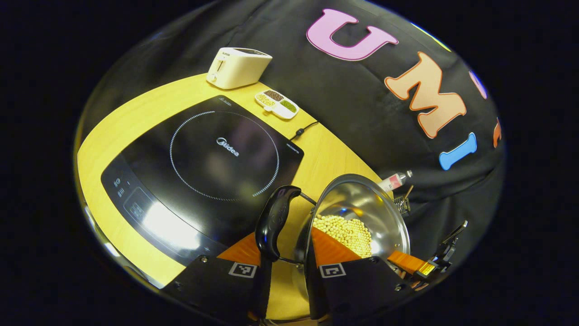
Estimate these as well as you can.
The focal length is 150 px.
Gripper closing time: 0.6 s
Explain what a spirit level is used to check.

A spirit level is used to check whether a surface is perfectly horizontal or vertical.

From this vantage point, how far off is the white appliance at pixel x=237, y=68? Use centimetres. Round it. Number only.

30

Estimate the real-world distance between the point at x=196, y=93 and the black induction cooktop at pixel x=203, y=167. Use centimetres. Round it. Number only.

30

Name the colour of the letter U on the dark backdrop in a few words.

Pink with a purplish tint

Can you tell me whether the steel pot at pixel x=362, y=208 or the divided dish at pixel x=277, y=103 is closer to the camera?

steel pot

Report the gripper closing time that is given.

The gripper closing time is 0.6 s.

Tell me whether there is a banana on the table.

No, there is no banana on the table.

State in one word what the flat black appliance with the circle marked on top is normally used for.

Cooking

